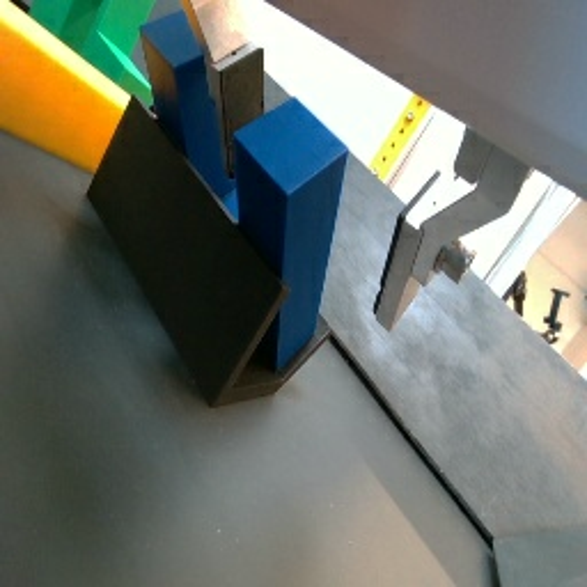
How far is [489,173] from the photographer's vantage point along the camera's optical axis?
0.08 m

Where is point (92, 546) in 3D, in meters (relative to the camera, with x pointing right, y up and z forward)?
(-0.044, -0.042, 0.080)

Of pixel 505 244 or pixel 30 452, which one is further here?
pixel 505 244

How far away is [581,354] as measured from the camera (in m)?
4.29

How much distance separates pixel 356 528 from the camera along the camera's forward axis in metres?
0.17

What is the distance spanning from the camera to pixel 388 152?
0.55 meters

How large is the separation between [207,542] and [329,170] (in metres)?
0.10

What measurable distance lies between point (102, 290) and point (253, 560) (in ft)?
0.32

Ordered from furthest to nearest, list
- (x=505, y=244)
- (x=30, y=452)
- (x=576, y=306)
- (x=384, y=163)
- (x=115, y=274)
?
(x=576, y=306) > (x=384, y=163) > (x=505, y=244) > (x=115, y=274) > (x=30, y=452)

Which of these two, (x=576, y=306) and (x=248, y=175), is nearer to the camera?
(x=248, y=175)

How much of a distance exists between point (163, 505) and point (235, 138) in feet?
0.30

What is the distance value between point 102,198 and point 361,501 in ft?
0.59

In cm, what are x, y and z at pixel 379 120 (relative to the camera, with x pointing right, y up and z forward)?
(14.8, 21.0, 56.9)

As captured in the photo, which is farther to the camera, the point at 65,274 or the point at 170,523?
the point at 65,274

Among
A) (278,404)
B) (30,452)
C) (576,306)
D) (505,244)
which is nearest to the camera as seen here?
(30,452)

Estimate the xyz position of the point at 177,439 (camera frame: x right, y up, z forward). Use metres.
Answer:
(-0.037, -0.037, 0.122)

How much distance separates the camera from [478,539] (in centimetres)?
28.6

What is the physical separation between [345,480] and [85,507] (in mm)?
136

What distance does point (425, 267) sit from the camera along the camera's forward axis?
0.10 m

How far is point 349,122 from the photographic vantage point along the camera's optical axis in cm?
58.2

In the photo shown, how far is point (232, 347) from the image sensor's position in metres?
0.14

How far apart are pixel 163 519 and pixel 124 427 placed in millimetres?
25

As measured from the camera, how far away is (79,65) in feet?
0.63
